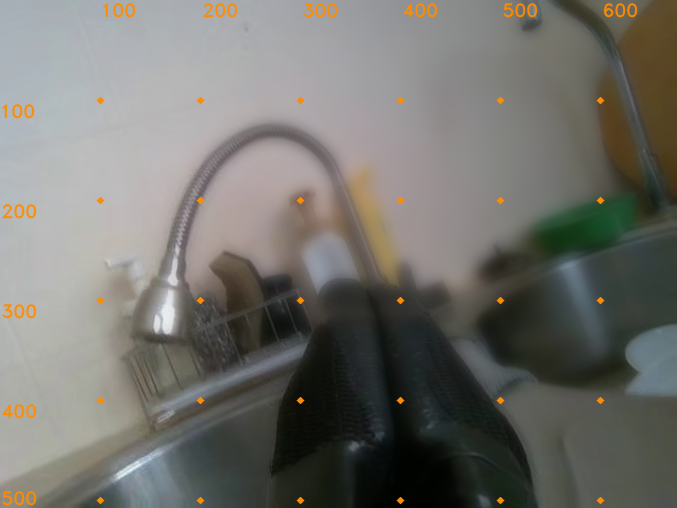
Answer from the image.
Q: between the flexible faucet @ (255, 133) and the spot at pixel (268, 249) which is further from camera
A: spot at pixel (268, 249)
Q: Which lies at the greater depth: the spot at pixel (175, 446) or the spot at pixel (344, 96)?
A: spot at pixel (344, 96)
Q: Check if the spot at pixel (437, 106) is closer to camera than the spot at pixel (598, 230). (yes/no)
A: No.
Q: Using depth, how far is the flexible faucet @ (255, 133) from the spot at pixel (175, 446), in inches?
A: 11.8
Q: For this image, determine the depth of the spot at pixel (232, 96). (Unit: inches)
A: 21.2
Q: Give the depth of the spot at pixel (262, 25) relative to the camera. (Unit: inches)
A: 21.9
